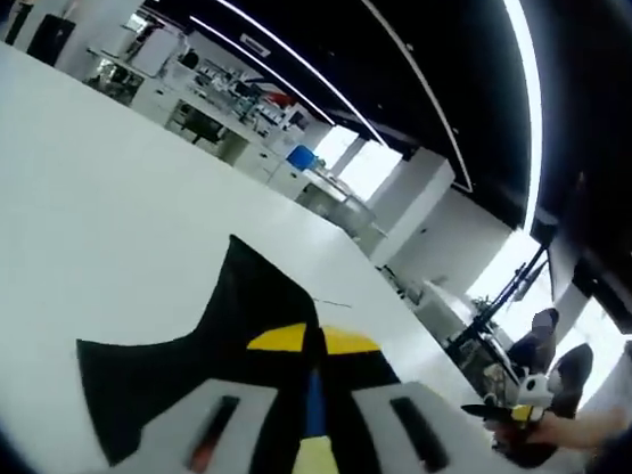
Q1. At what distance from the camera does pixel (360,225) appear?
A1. about 2.84 m

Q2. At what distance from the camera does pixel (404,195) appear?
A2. about 4.38 m

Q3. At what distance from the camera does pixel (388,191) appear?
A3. about 4.66 m

